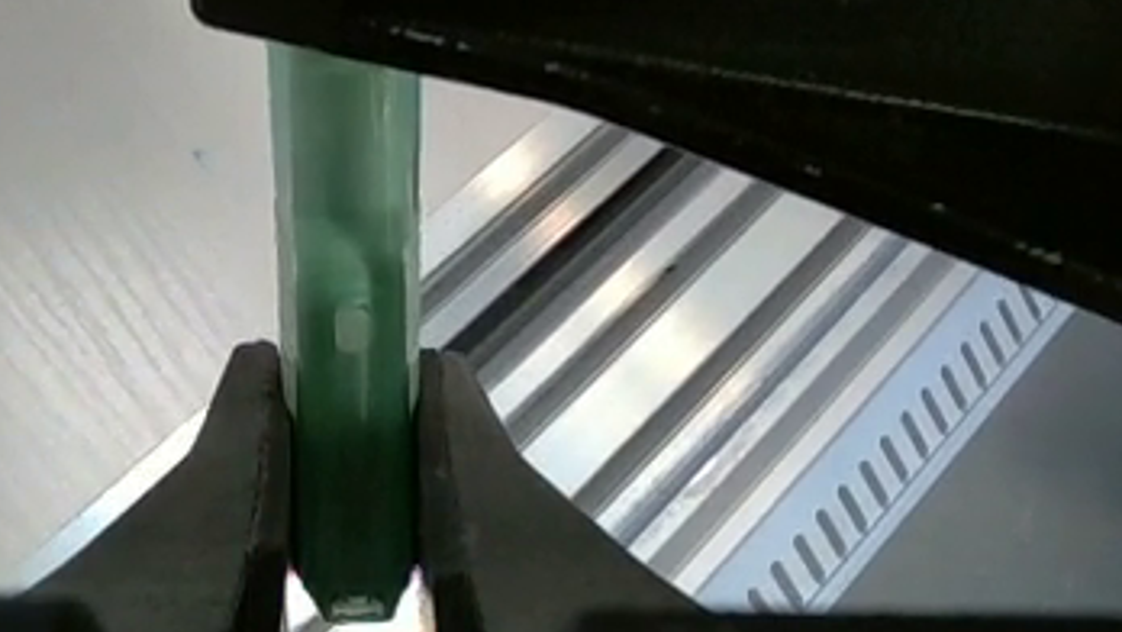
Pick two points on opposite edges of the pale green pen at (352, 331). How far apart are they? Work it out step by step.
True size ≈ 1.3 cm
Edge pixels: (281, 335), (413, 329)
Size in pixels = √((413 − 281)² + (335 − 329)²) = 132 px
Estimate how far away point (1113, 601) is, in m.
0.433
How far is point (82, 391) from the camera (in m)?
0.268
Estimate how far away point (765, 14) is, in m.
0.084
